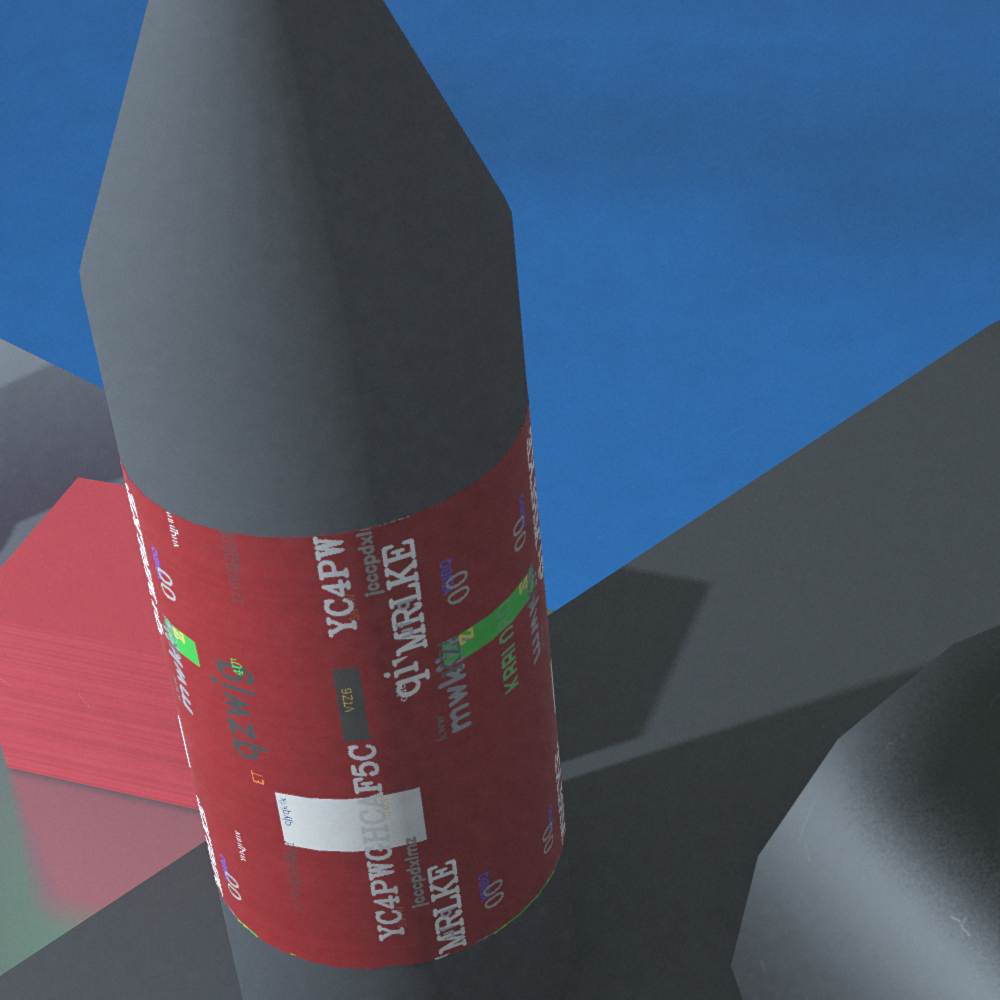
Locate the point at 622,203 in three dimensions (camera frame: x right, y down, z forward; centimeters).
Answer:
(11.6, -28.1, 206.0)

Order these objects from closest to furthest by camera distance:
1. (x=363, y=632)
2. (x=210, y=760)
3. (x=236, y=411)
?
(x=236, y=411) < (x=363, y=632) < (x=210, y=760)

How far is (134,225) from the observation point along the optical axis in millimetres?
354

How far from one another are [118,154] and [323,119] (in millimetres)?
39

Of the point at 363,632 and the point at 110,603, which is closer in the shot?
the point at 363,632

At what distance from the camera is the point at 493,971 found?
0.448 m

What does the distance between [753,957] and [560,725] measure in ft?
0.934

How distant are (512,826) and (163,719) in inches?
4.77

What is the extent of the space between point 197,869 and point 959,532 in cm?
22.8

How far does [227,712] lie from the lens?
1.326 ft

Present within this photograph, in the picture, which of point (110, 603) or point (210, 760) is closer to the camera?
point (210, 760)

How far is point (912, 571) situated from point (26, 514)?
25.7 cm

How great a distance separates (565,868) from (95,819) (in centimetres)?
13.3

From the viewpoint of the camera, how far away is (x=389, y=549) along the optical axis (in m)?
0.375

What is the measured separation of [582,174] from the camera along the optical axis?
2.112 m

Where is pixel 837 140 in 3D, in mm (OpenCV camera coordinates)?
(330, -352, 2126)

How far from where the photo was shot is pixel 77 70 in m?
2.393

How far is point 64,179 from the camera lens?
2.189 m

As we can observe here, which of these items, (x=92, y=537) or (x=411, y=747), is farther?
(x=92, y=537)

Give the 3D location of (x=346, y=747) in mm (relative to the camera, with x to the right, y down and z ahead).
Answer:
(-28, 46, 400)

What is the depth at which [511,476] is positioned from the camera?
1.280 feet

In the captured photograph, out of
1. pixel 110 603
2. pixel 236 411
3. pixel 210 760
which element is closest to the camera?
pixel 236 411

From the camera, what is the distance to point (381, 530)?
1.222 feet
